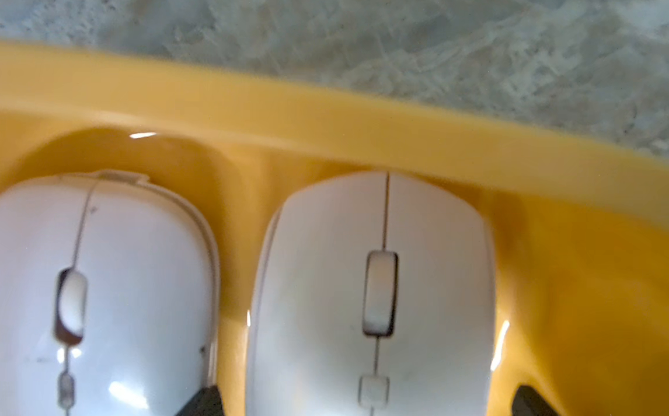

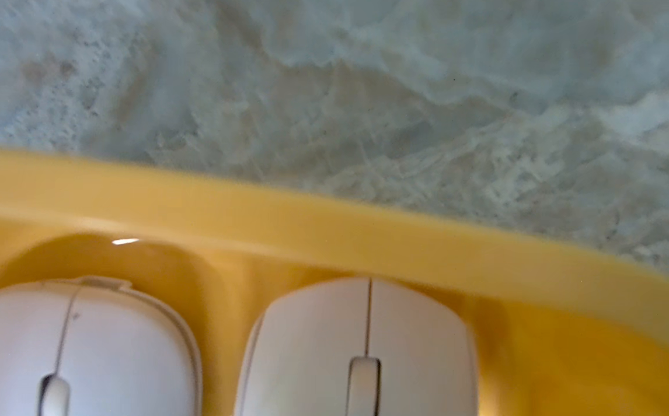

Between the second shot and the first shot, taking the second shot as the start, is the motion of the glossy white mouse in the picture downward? no
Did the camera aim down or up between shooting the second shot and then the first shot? down
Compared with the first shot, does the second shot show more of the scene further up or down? up
